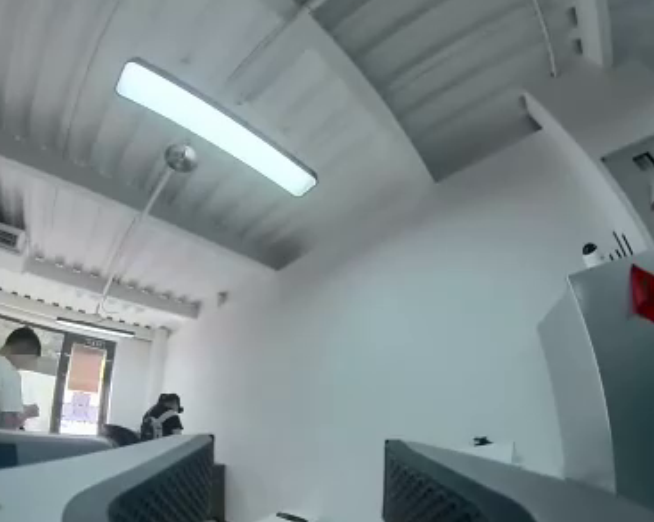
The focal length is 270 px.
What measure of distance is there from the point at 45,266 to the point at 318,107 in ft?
10.976

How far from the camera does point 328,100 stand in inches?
60.37

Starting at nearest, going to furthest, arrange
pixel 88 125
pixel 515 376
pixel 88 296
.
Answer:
pixel 515 376 → pixel 88 125 → pixel 88 296

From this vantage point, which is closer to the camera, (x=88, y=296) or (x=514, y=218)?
(x=514, y=218)

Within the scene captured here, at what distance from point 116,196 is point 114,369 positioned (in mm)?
3455

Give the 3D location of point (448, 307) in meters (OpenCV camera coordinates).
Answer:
(0.699, 0.248, 1.483)

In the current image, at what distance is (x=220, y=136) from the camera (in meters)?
1.211

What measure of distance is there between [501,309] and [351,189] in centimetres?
136.6

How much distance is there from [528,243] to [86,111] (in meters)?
2.655

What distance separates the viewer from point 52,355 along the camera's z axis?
2887 millimetres

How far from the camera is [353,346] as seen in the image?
1771 millimetres

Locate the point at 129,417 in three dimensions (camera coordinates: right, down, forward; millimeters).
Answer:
(-3211, 2463, 3191)

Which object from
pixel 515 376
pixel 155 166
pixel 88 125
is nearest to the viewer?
pixel 515 376

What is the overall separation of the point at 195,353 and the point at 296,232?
222.2 cm

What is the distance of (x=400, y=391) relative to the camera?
4.745 feet

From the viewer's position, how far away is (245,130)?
47.76 inches

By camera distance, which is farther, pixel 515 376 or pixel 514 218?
pixel 514 218

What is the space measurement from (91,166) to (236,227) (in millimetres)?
1267

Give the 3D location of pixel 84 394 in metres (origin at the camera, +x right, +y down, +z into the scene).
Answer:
(-3.922, 2.029, 2.976)

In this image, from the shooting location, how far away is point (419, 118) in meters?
1.667

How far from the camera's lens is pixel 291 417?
1834mm

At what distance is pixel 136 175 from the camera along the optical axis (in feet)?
5.567
